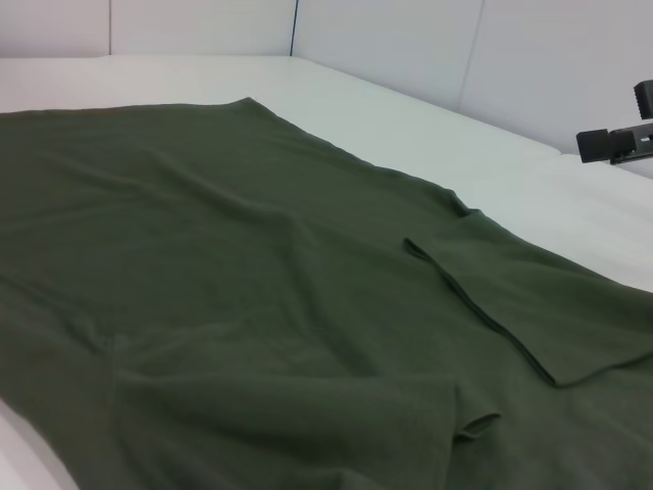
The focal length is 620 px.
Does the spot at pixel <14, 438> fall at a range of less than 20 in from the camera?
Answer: Yes.
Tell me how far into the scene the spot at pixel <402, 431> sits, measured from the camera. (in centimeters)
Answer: Approx. 29.6 cm.
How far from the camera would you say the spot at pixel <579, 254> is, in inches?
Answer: Approx. 21.8 in.
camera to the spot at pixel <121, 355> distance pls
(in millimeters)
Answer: Approx. 327 mm.
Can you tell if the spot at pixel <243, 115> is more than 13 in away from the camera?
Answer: Yes.
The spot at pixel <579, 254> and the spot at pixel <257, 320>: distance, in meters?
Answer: Approx. 0.322 m.
